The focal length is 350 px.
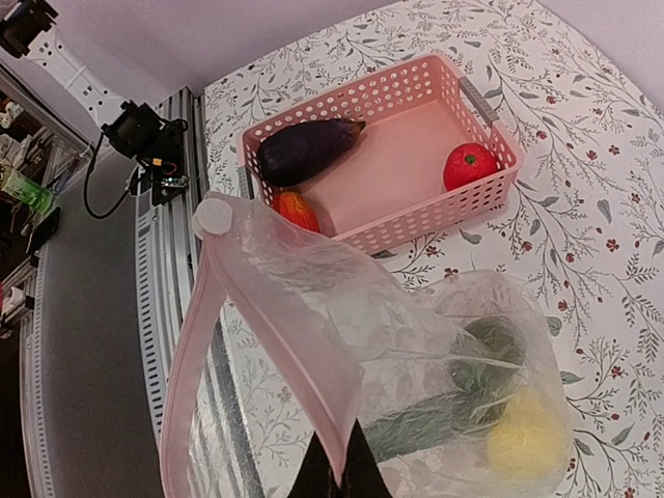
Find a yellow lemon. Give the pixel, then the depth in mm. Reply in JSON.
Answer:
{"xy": [527, 436], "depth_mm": 222}

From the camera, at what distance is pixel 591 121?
14.95 inches

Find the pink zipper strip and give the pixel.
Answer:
(272, 324)

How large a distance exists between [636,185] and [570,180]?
9.9 centimetres

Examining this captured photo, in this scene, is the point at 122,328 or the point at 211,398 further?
the point at 122,328

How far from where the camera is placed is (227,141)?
1.856 ft

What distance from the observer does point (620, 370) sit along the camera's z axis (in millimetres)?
267

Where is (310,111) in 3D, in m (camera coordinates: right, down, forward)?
(-0.030, -0.176, 0.438)

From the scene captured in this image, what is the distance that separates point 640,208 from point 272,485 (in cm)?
54.6

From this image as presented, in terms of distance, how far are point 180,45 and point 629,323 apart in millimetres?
879

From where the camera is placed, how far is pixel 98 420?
430 mm

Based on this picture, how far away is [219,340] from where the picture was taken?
0.42 metres

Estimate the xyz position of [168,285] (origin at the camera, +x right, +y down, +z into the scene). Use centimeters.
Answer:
(-24.3, 5.8, 48.1)

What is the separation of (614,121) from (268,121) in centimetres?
48.7

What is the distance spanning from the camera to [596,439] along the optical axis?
0.820ft

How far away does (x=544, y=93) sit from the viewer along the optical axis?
1.375ft

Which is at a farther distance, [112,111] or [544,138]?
[112,111]

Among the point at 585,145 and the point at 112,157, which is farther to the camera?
the point at 112,157

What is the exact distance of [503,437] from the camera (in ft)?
0.75

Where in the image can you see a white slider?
(213, 216)
